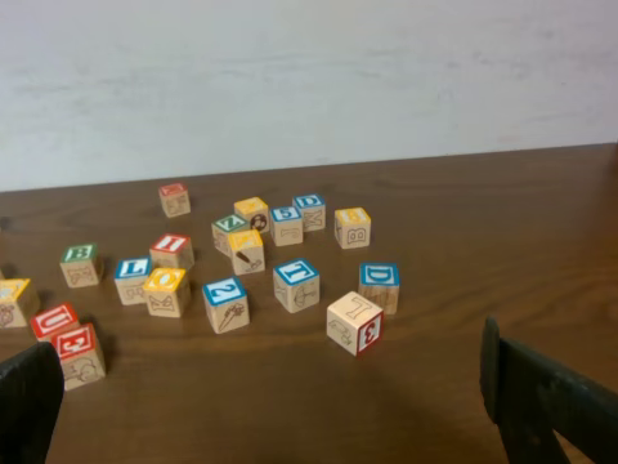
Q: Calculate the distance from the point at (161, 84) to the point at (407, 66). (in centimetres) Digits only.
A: 33.0
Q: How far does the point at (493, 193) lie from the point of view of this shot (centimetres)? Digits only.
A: 53.7
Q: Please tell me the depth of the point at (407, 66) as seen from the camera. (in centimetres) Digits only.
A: 57.5
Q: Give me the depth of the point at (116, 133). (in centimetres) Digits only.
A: 55.9
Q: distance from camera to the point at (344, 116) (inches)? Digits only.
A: 23.5
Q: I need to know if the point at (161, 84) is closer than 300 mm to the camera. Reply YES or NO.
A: NO.
